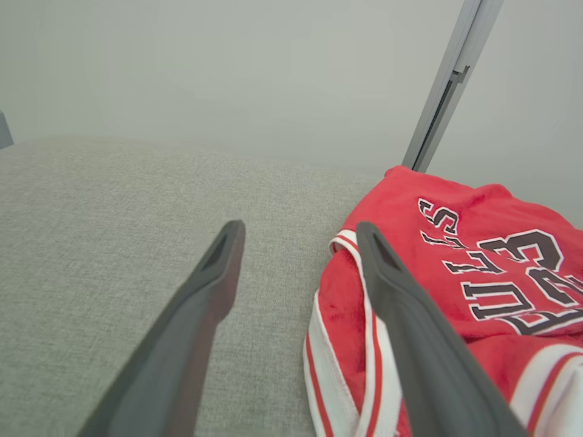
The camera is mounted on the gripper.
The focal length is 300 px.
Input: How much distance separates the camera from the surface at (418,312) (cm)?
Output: 6.8 cm
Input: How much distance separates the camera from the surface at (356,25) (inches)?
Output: 21.2 in
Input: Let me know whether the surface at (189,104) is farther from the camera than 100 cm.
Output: no
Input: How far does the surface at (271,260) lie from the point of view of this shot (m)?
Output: 0.228 m
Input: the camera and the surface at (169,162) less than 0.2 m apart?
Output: no
